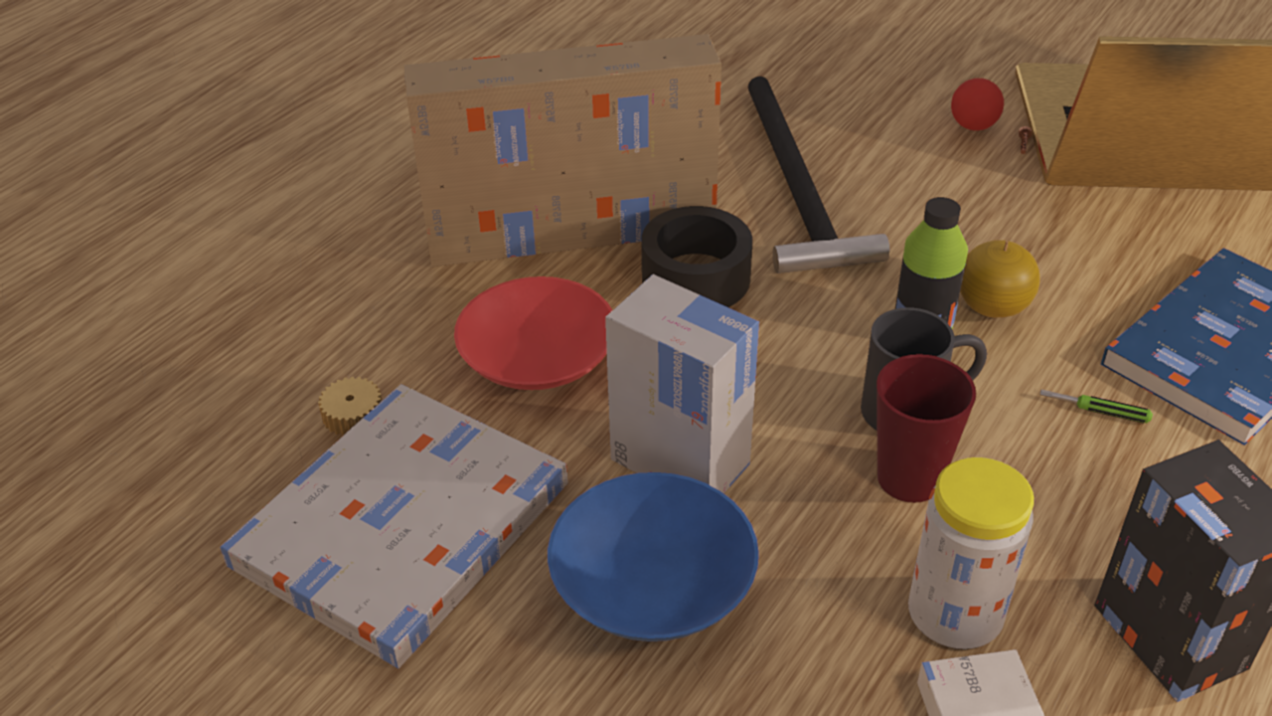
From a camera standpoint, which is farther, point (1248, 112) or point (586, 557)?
point (1248, 112)

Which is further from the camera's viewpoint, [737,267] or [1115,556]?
[737,267]

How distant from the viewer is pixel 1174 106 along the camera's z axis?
1302mm

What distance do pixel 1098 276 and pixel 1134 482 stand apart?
0.268m

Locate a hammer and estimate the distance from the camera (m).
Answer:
[808, 201], 1.365 m

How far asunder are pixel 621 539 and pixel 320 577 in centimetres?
23.2

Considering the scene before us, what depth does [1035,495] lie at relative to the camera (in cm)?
110.6

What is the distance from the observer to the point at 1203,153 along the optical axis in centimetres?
136.1

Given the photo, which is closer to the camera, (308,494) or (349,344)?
(308,494)

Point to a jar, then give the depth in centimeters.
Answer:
[970,552], 91.9 centimeters

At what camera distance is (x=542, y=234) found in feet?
4.366

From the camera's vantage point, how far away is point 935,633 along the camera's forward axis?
0.991 m

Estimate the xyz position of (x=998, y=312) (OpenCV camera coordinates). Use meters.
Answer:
(0.331, -0.041, 1.239)

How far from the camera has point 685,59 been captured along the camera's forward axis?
1.241 metres

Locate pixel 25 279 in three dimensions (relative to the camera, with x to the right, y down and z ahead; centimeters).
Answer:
(-59.9, -7.6, 132.9)

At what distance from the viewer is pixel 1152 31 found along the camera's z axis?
1.651m

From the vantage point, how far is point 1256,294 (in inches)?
49.37

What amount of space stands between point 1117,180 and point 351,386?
80.8 cm

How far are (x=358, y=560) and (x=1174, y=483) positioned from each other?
59.1cm
